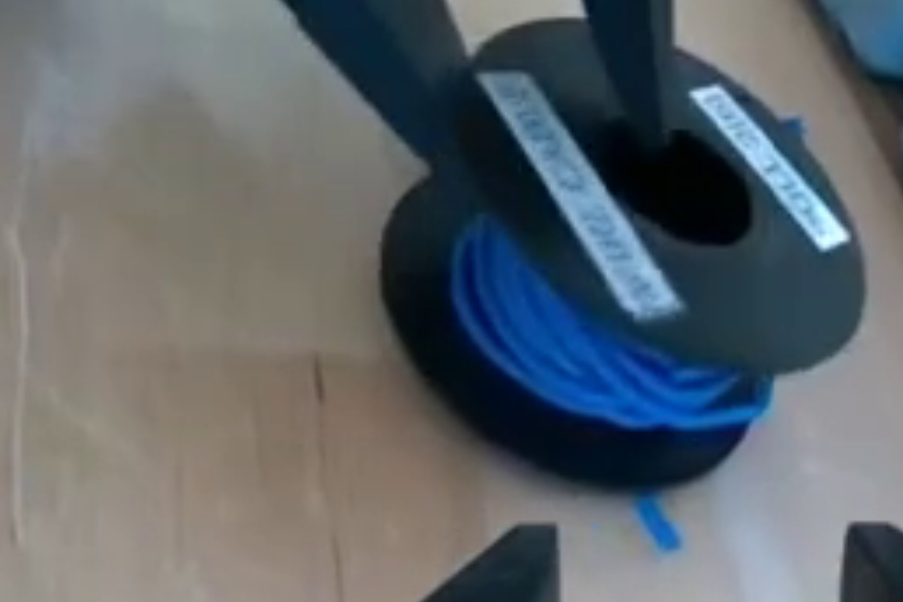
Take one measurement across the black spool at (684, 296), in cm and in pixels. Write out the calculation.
True size ~ 5.3 cm
Edges: (465, 182), (810, 362)
Size in the image = sqrt((810 - 465)**2 + (362 - 182)**2) = 389 px
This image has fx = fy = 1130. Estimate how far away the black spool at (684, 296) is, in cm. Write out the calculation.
Distance from the camera = focal length * true size / size in the image = 1130 * 5.3 / 389 = 15.4 cm
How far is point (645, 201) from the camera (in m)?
0.167
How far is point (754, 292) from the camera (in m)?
0.159
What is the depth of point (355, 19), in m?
0.153
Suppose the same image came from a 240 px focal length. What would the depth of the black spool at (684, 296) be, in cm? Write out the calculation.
Distance from the camera = focal length * true size / size in the image = 240 * 5.3 / 389 = 3.3 cm
